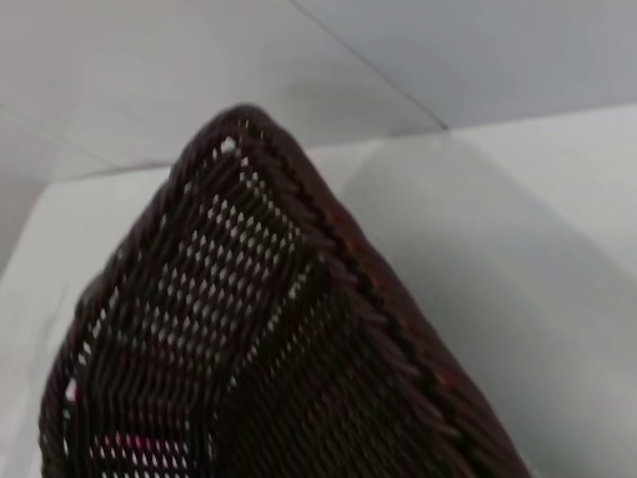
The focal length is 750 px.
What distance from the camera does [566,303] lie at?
0.311 metres

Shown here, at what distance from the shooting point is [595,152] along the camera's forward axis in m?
0.332

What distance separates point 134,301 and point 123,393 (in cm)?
5.0

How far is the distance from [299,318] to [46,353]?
0.333 m

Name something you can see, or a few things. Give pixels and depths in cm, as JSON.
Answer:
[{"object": "weave", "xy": [133, 443], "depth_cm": 40.0}]

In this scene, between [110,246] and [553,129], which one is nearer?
[553,129]

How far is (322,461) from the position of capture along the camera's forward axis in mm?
365

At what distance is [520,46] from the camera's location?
31.2cm

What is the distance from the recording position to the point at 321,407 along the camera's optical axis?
1.246 feet

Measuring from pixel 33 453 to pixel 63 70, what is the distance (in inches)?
11.79

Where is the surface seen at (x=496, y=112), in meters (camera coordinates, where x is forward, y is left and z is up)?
(0.372, -0.088, 0.062)

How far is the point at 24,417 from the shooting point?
0.636 metres

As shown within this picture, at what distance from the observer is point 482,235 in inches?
14.10

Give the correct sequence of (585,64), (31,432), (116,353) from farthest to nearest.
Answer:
(31,432)
(116,353)
(585,64)

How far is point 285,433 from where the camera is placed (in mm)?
391

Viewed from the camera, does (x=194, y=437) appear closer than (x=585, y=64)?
No

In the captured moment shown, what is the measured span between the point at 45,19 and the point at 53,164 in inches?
12.83

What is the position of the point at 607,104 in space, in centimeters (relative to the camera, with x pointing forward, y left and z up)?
(33.3, -12.7, 5.9)
